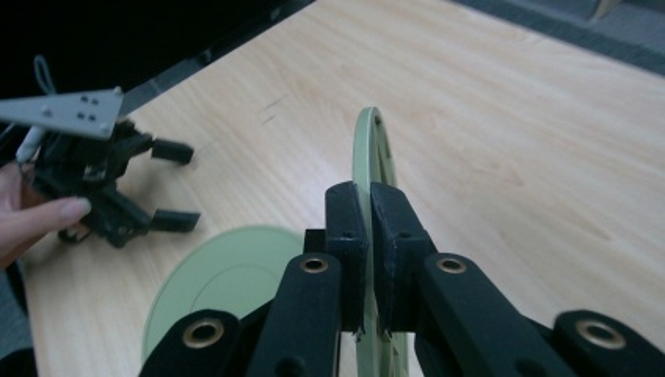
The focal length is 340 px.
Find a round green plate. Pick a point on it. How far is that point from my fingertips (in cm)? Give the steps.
Where the fingertips would meet: at (358, 208), depth ≈ 11.2 cm
Round green plate: at (225, 278), depth ≈ 28.4 cm
Ahead = object depth - fingertip depth = 28.4 - 11.2 = 17.2 cm
Right of the fingertips ≈ -9.8 cm
Down from the fingertips ≈ 6.9 cm
Distance = sqrt(ahead^2 + right^2 + down^2) = sqrt(17.2^2 + (-9.8)^2 + 6.9^2) = 21.0 cm
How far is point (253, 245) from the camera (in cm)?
29.8
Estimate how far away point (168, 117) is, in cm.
44.2
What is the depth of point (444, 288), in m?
0.06
